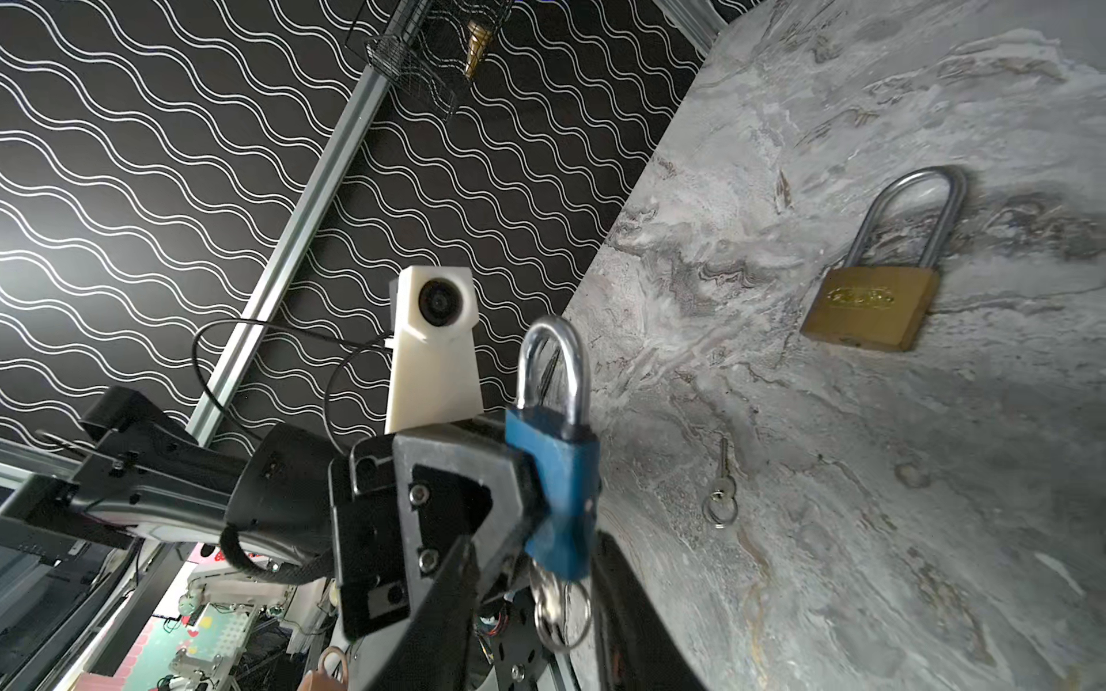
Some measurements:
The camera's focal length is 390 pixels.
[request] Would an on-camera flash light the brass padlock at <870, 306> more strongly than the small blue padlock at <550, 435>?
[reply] no
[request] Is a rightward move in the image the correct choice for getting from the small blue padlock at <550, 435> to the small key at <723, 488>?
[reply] yes
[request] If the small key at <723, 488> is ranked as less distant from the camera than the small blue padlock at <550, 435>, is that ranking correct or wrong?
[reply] wrong
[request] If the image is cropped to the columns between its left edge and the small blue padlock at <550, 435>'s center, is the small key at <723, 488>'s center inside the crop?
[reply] no
